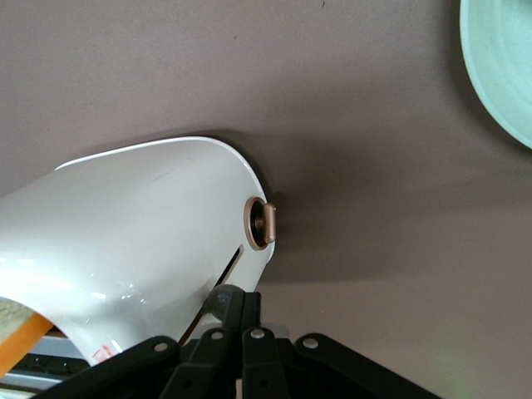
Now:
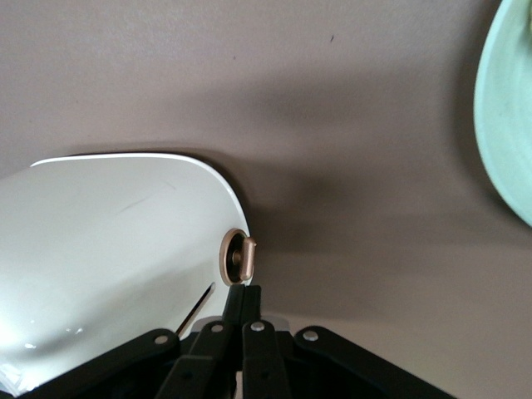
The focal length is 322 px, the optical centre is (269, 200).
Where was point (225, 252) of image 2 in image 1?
[248, 218]
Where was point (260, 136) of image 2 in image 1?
[267, 108]
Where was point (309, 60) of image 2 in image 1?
[305, 28]
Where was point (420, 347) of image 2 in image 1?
[442, 293]
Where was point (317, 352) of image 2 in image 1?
on the gripper
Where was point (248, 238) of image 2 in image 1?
[267, 204]
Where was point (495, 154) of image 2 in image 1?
[486, 85]
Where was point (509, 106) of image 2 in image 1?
[495, 40]
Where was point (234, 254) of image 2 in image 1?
[257, 220]
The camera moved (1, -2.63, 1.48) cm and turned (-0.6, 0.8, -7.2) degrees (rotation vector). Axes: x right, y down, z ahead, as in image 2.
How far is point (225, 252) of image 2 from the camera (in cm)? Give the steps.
Same point in image 1: (248, 218)
Lens distortion: small
Without the rotation = (248, 218) rotated by (0.6, -0.8, 7.2) degrees = (242, 212)
Parallax in y = 212 - 252 = -40 px
Pixels from centre = 212 - 200 = 12 px
Depth = (focal length * move down - pixels from centre * move ahead) / parallax = (322 * (-2.63) - 12 * 1.48) / (-40) = (-846.86 - 17.76) / (-40) = -864.62 / (-40) = 21.6 cm
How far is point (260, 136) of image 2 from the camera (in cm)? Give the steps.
Same point in image 1: (267, 108)
Lens distortion: small
Without the rotation = (267, 108) rotated by (0.6, -0.8, 7.2) degrees = (274, 105)
Parallax in y = 105 - 136 = -31 px
Pixels from centre = 105 - 200 = -95 px
Depth = (focal length * move down - pixels from centre * move ahead) / parallax = (322 * (-2.63) - (-95) * 1.48) / (-31) = (-846.86 - (-140.6)) / (-31) = -706.26 / (-31) = 22.8 cm
